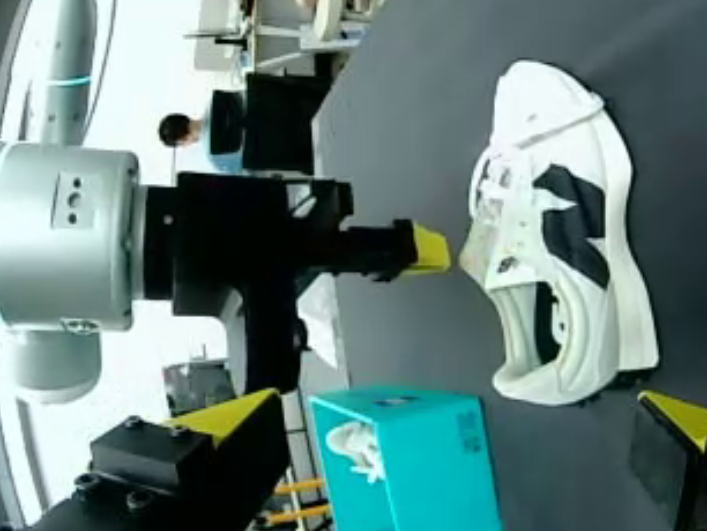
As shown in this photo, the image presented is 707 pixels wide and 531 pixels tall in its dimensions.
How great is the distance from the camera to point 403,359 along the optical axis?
2.623 feet

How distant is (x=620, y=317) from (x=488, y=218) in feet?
0.405

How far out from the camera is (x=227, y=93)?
206.4 centimetres

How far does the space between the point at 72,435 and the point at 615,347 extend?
3.483m

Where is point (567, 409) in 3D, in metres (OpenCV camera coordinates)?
(0.199, 0.144, 0.424)

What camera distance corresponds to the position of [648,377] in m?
0.328

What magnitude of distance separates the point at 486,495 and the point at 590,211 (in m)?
0.402

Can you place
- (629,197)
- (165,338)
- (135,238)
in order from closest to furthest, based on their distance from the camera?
(135,238)
(629,197)
(165,338)

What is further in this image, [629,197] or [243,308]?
[629,197]

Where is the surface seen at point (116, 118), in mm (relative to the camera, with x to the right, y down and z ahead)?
(-1800, -1004, 3199)

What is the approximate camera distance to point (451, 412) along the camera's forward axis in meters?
0.560

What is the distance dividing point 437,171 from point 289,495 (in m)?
2.622

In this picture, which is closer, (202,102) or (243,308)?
(243,308)

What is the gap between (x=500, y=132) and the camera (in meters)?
0.376

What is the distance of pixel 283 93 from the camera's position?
86.14 inches

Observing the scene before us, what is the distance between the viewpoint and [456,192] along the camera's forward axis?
589mm

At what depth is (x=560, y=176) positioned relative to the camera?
1.092 feet

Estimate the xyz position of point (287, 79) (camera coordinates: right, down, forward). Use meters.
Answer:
(-0.348, -0.886, 2.248)

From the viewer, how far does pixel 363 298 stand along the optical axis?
3.171ft

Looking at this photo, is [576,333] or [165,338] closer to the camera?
[576,333]

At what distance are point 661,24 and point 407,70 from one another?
18.13 inches

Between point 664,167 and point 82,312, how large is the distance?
1.243ft

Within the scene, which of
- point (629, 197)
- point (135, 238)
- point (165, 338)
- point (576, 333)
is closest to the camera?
point (135, 238)
